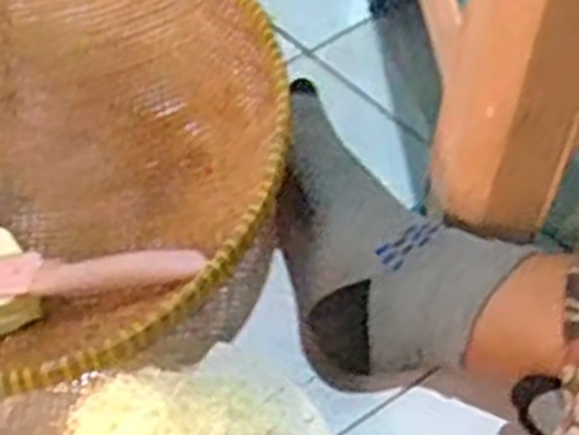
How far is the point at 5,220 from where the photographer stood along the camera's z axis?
30.67 inches

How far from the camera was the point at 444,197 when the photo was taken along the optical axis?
70.4cm

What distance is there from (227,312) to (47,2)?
335 mm

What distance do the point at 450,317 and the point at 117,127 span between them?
318 mm

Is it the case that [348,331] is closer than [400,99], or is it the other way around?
[348,331]

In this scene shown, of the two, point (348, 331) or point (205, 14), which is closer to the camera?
point (348, 331)

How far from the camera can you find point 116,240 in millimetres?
758

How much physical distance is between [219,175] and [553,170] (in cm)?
23.1

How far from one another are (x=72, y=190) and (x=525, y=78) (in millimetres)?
356

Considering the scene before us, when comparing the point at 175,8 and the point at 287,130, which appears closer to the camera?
the point at 287,130

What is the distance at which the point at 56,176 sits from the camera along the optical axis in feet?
2.62

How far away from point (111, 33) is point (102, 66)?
0.03 metres

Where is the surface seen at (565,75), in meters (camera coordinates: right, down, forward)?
(0.162, -0.083, 0.638)

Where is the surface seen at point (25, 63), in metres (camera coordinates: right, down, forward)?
(-0.223, -0.131, 0.856)

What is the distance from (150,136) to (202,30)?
9.4 centimetres

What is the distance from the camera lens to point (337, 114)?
35.09 inches

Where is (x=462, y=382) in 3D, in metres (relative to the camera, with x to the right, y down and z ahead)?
(0.110, 0.106, 0.662)

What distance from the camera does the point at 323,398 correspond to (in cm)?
65.7

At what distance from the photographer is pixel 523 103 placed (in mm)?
628

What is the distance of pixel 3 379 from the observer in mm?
578

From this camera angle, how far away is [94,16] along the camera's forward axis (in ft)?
2.82
